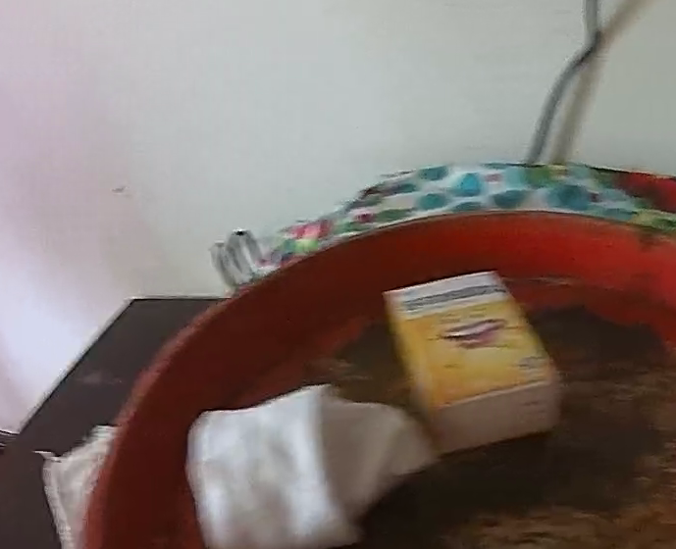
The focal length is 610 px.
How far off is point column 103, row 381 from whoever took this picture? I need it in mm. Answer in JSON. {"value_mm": 595}
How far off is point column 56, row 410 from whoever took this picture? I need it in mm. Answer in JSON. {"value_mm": 573}
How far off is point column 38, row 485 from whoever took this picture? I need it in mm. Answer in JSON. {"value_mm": 486}
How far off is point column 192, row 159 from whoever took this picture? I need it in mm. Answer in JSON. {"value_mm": 600}
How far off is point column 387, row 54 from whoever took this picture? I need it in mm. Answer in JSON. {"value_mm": 473}
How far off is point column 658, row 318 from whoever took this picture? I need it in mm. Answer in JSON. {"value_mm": 286}
